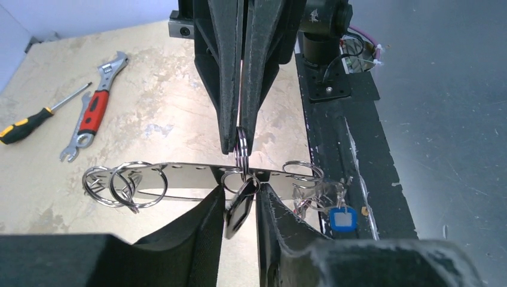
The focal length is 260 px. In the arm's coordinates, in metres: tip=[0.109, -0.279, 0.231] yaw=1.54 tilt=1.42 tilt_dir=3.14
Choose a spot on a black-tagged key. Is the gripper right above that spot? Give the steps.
Black-tagged key: at (237, 213)
Spot straight below the gripper: (243, 187)
Error right in the image ≈ -0.005 m
Error up in the image ≈ -0.014 m
Image right, in the arm's axes = (cos(yaw), sin(yaw)) = (cos(1.54), sin(1.54)) = (0.031, 1.000)
Image up, in the arm's axes = (-sin(yaw), cos(yaw)) = (-1.000, 0.031)
Move = error right × image right + error up × image up = -0.005 × (0.031, 1.000) + (-0.014) × (-1.000, 0.031) = (0.014, -0.005) m
Goal = tip + move = (0.109, -0.279) + (0.014, -0.005) = (0.123, -0.284) m
Distance to move = √(0.014² + (-0.005)²) = 0.015 m
Lined up (within 0.02 m)? 0.015 < 0.02, so yes
